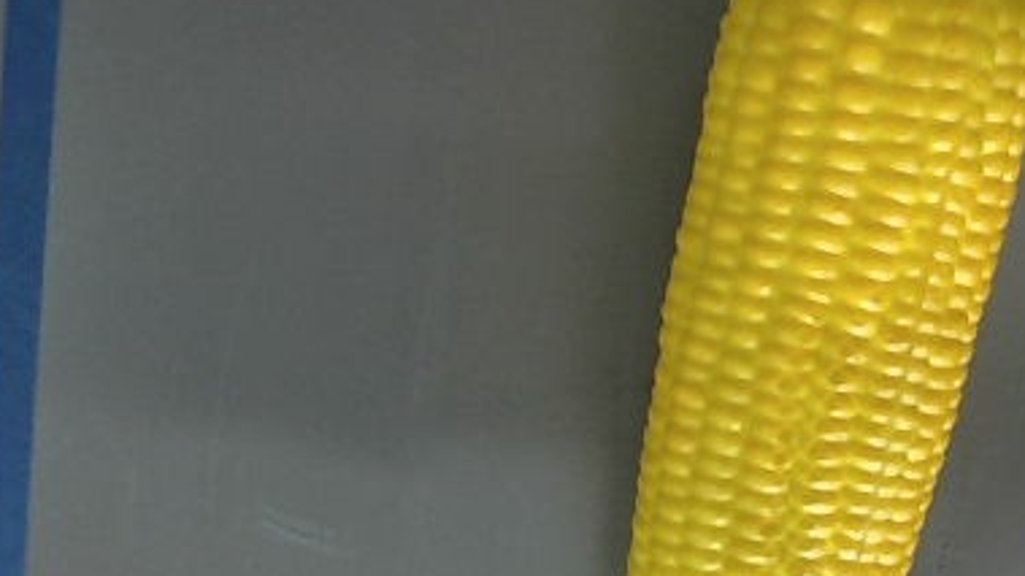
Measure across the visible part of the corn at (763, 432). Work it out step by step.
Physical size ≈ 4.7 cm
Endpoints: (650, 409), (938, 469)
Size in the image = √((938 - 650)² + (469 - 409)²) = 294 px
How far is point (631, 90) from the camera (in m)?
0.23
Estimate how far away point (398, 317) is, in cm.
23.0
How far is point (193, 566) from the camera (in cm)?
23.6
